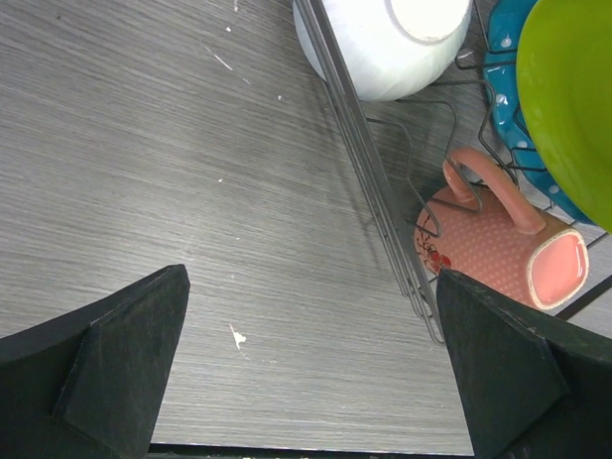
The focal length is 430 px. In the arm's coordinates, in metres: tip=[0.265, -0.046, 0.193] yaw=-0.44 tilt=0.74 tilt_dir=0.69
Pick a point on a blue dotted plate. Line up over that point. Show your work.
Blue dotted plate: at (509, 13)
Going straight down, the gripper lands at: (223, 199)
Gap right in the picture ~ 0.201 m
Gap up in the picture ~ 0.132 m
Picture right, in the arm's axes = (cos(yaw), sin(yaw)) = (cos(-0.44), sin(-0.44)) = (0.905, -0.426)
Picture up, in the arm's axes = (-sin(yaw), cos(yaw)) = (0.426, 0.905)
Move = gap right * picture right + gap up * picture up = 0.201 * (0.905, -0.426) + 0.132 * (0.426, 0.905) = (0.238, 0.034) m
New position = tip + move = (0.265, -0.046) + (0.238, 0.034) = (0.503, -0.012) m
Distance to move = sqrt(0.238**2 + 0.034**2) = 0.240 m
Already lined up (within 0.02 m)? 0.240 >= 0.02, so no
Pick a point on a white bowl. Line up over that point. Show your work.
White bowl: at (401, 22)
Going straight down, the gripper lands at: (223, 199)
Gap right in the picture ~ 0.085 m
Gap up in the picture ~ 0.108 m
Picture right, in the arm's axes = (cos(yaw), sin(yaw)) = (cos(-0.44), sin(-0.44)) = (0.905, -0.426)
Picture up, in the arm's axes = (-sin(yaw), cos(yaw)) = (0.426, 0.905)
Move = gap right * picture right + gap up * picture up = 0.085 * (0.905, -0.426) + 0.108 * (0.426, 0.905) = (0.123, 0.062) m
New position = tip + move = (0.265, -0.046) + (0.123, 0.062) = (0.388, 0.016) m
Distance to move = sqrt(0.123**2 + 0.062**2) = 0.138 m
Already lined up (within 0.02 m)? 0.138 >= 0.02, so no
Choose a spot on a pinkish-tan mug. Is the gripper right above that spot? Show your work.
Pinkish-tan mug: at (503, 243)
Going straight down, the gripper lands at: (223, 199)
Gap right in the picture ~ 0.157 m
Gap up in the picture ~ -0.021 m
Picture right, in the arm's axes = (cos(yaw), sin(yaw)) = (cos(-0.44), sin(-0.44)) = (0.905, -0.426)
Picture up, in the arm's axes = (-sin(yaw), cos(yaw)) = (0.426, 0.905)
Move = gap right * picture right + gap up * picture up = 0.157 * (0.905, -0.426) + (-0.021) * (0.426, 0.905) = (0.133, -0.086) m
New position = tip + move = (0.265, -0.046) + (0.133, -0.086) = (0.398, -0.132) m
Distance to move = sqrt(0.133**2 + (-0.086)**2) = 0.158 m
Lined up (within 0.02 m)? 0.158 >= 0.02, so no
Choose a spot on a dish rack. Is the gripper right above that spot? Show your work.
Dish rack: at (390, 129)
Going straight down, the gripper lands at: (223, 199)
Gap right in the picture ~ 0.134 m
Gap up in the picture ~ 0.050 m
Picture right, in the arm's axes = (cos(yaw), sin(yaw)) = (cos(-0.44), sin(-0.44)) = (0.905, -0.426)
Picture up, in the arm's axes = (-sin(yaw), cos(yaw)) = (0.426, 0.905)
Move = gap right * picture right + gap up * picture up = 0.134 * (0.905, -0.426) + 0.050 * (0.426, 0.905) = (0.143, -0.012) m
New position = tip + move = (0.265, -0.046) + (0.143, -0.012) = (0.408, -0.058) m
Distance to move = sqrt(0.143**2 + (-0.012)**2) = 0.144 m
Lined up (within 0.02 m)? 0.144 >= 0.02, so no
